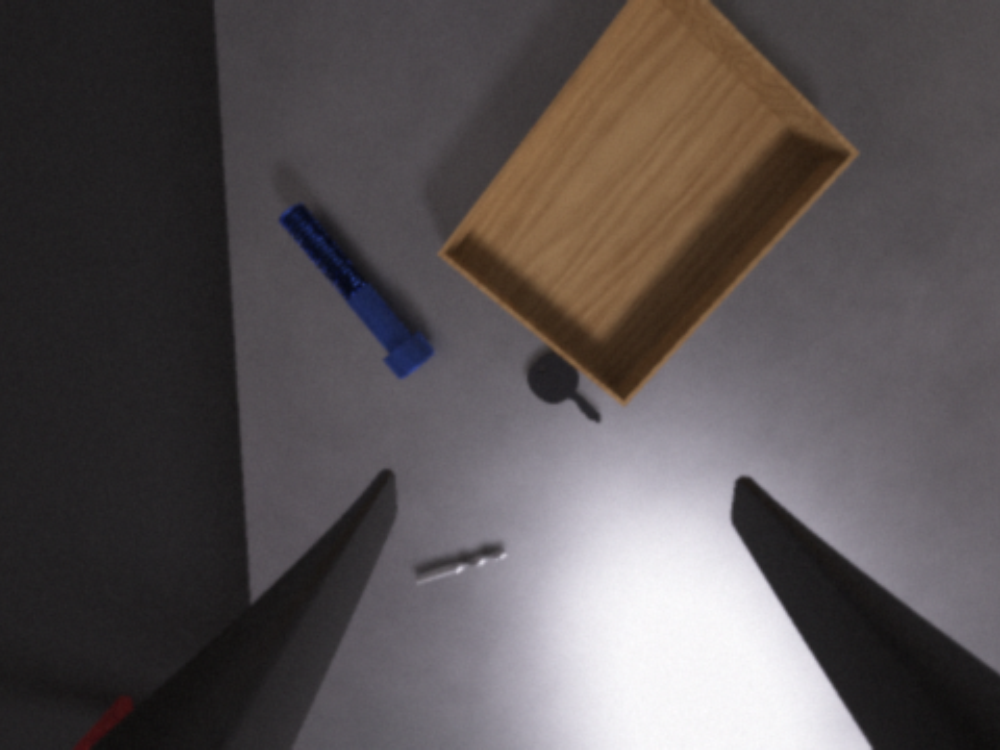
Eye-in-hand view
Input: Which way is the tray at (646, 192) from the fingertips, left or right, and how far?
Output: It comes to 0.048 m right.
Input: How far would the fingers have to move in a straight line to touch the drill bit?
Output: 0.186 m from the fingertips.
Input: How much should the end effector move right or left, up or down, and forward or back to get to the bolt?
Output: It needs 0.098 m left, 0.046 m up and 0.118 m forward.
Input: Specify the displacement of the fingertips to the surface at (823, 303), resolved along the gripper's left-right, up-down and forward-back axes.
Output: Approximately 0.146 m right, 0.039 m up and 0.137 m forward.
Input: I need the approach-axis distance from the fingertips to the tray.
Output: 0.136 m forward.
